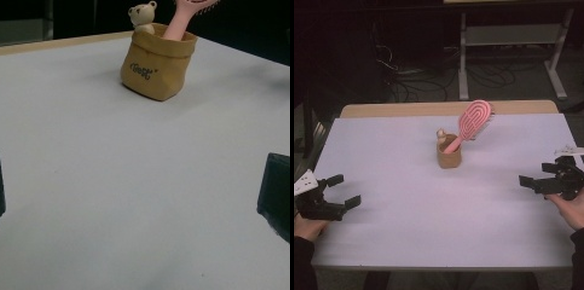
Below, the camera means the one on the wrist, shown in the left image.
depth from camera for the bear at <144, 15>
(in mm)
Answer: 301 millimeters.
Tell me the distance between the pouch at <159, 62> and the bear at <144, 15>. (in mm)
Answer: 55 millimeters.
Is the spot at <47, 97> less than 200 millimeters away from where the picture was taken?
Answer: No.
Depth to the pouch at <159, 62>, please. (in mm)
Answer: 311 millimeters.
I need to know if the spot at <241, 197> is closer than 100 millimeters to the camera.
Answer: No.
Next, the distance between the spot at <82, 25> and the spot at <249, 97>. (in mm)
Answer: 1877 millimeters.
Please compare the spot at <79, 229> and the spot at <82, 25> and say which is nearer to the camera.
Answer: The spot at <79, 229>.
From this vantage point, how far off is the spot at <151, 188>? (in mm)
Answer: 207 millimeters.
